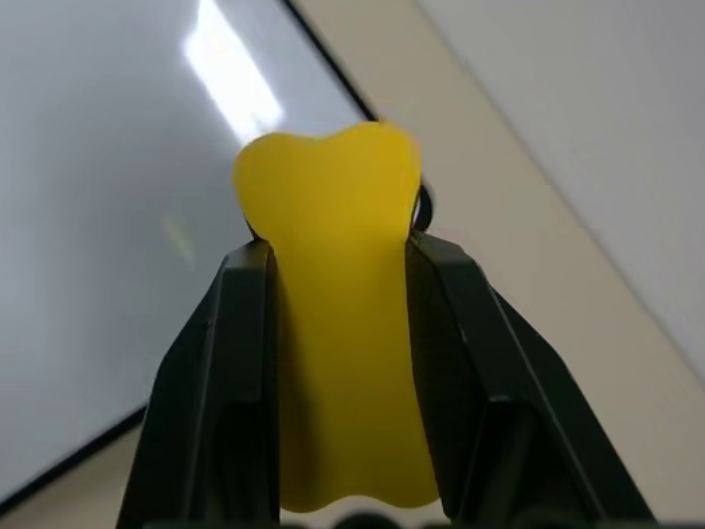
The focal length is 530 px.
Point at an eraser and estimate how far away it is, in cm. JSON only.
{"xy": [333, 314], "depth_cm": 9.2}
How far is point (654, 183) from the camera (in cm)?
22.5
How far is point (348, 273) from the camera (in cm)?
9.3
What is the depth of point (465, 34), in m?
0.23
